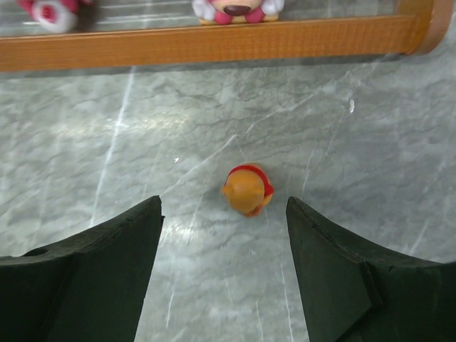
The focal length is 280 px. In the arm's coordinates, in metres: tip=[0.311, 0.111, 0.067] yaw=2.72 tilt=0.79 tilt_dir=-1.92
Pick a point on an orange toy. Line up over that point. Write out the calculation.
Orange toy: pixel (247, 189)
Going straight down, the gripper lands at: (225, 200)
Offset right in the picture ~ 0.013 m
Offset up in the picture ~ 0.007 m
Picture right, in the arm's axes = (cos(yaw), sin(yaw)) = (cos(2.72), sin(2.72)) = (-0.912, 0.409)
Picture up, in the arm's axes = (-sin(yaw), cos(yaw)) = (-0.409, -0.912)
Move = offset right * picture right + offset up * picture up = 0.013 * (-0.912, 0.409) + 0.007 * (-0.409, -0.912) = (-0.015, -0.001) m
Goal = tip + move = (0.311, 0.111) + (-0.015, -0.001) = (0.296, 0.110) m
Distance to move = sqrt((-0.015)**2 + (-0.001)**2) = 0.015 m
Lined up to begin with (within 0.02 m)? 0.015 < 0.02, so yes
